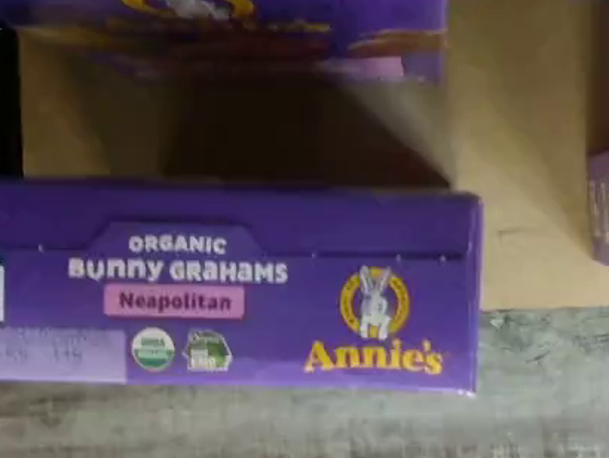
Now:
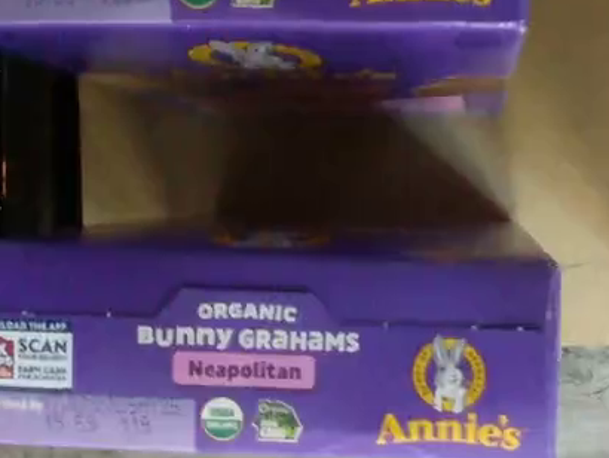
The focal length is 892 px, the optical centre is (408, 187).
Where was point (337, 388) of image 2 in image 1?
[267, 318]
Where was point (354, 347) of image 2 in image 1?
[282, 277]
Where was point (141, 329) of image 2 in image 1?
[73, 262]
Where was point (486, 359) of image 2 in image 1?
[410, 287]
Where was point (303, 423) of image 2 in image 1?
[233, 351]
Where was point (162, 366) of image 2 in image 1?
[93, 298]
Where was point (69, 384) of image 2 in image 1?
[0, 317]
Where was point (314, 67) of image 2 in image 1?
[247, 16]
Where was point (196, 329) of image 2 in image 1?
[127, 261]
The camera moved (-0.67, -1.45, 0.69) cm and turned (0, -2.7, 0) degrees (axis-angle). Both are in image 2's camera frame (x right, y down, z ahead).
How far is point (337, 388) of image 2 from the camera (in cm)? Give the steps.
Same point in image 1: (267, 318)
Lens distortion: small
With the camera's turn undone = (267, 318) rotated by (0, 2.7, 0) degrees = (310, 317)
Parallax in y = 317 - 388 = -71 px
Pixels from centre = 317 - 187 = 130 px
Depth = (focal length · move down - pixels from centre · move ahead) / parallax = (892 · (-1.45) - 130 · 0.69) / (-71) = (-1293.4 - 89.7) / (-71) = -1383.1 / (-71) = 19.5 cm
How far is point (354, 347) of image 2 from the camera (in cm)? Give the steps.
Same point in image 1: (282, 277)
Lens distortion: small
With the camera's turn undone = (282, 277) rotated by (0, 2.7, 0) degrees = (325, 277)
Parallax in y = 277 - 347 = -70 px
Pixels from centre = 277 - 187 = 90 px
Depth = (focal length · move down - pixels from centre · move ahead) / parallax = (892 · (-1.45) - 90 · 0.69) / (-70) = (-1293.4 - 62.1) / (-70) = -1355.5 / (-70) = 19.4 cm
